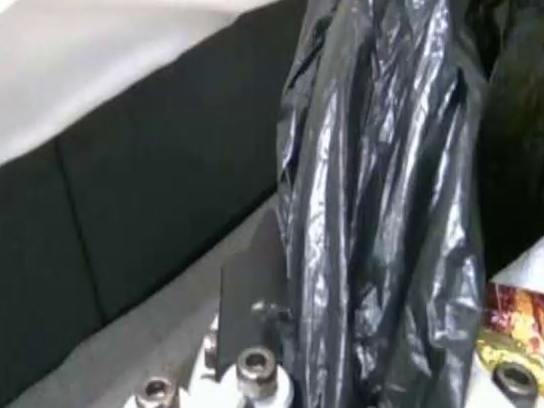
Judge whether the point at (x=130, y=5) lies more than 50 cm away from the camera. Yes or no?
No.
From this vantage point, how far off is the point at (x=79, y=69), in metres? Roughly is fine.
0.21 m.
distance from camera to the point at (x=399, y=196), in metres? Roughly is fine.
0.09 m.
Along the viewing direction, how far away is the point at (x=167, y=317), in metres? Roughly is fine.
0.32 m.
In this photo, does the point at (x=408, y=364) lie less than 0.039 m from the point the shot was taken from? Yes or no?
No.
